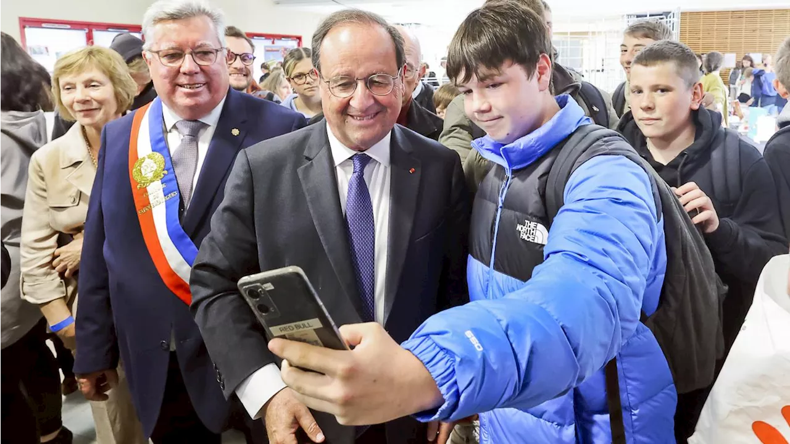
**Estimate the distance between the camera and the shirt cuff at (x=260, y=389).**
The camera is 1.45 m from the shirt cuff at (x=260, y=389).

**Estimate the distance between the camera and the dark suit jacket at (x=136, y=279).**
The camera is 1.79 m from the dark suit jacket at (x=136, y=279).

**Estimate the distance between the camera and the round eyeglasses at (x=370, y=82).**
The camera is 1.48 m from the round eyeglasses at (x=370, y=82).

**Estimate the distance between the camera and the black phone case.**
The camera is 0.90 m from the black phone case.

**Estimate the distance between the camera and the surface at (x=540, y=102).**
The camera is 1.36 m from the surface at (x=540, y=102).

